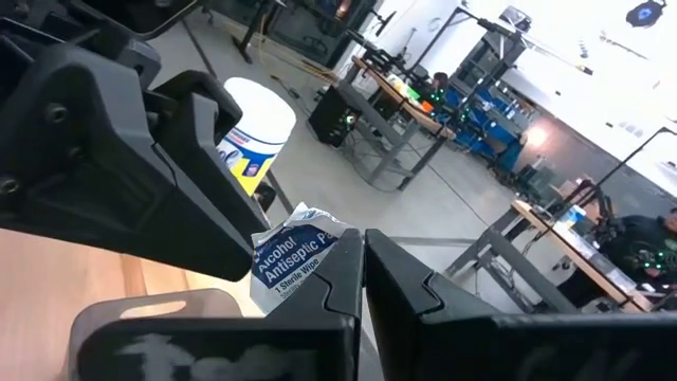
Depth comparison between the packet at pixel column 294, row 257 and the spot at column 292, row 43: which is farther? Answer in a sentence.
Of the packet at pixel column 294, row 257 and the spot at column 292, row 43, the one farther from the camera is the spot at column 292, row 43.
Depth comparison between the spot at column 336, row 285 and the spot at column 564, row 291: which is farther? Answer in a sentence.
Of the spot at column 336, row 285 and the spot at column 564, row 291, the one farther from the camera is the spot at column 564, row 291.
Depth comparison between the spot at column 307, row 360 and the spot at column 511, row 113: which is farther? Answer in a sentence.
Of the spot at column 307, row 360 and the spot at column 511, row 113, the one farther from the camera is the spot at column 511, row 113.
Depth comparison between the spot at column 617, row 272 and the spot at column 560, row 269: which is farther? Answer in a sentence.
Of the spot at column 617, row 272 and the spot at column 560, row 269, the one farther from the camera is the spot at column 560, row 269.
Between the packet at pixel column 294, row 257 and the spot at column 511, row 113, how far is it? Answer in a sentence.
The Euclidean distance from the spot at column 511, row 113 to the packet at pixel column 294, row 257 measures 5.32 meters.
Find the real distance, not the image one, between the spot at column 560, row 269 and the spot at column 307, row 360. Answer in a sentence.
The vector from the spot at column 560, row 269 to the spot at column 307, row 360 has a length of 3.82 meters.
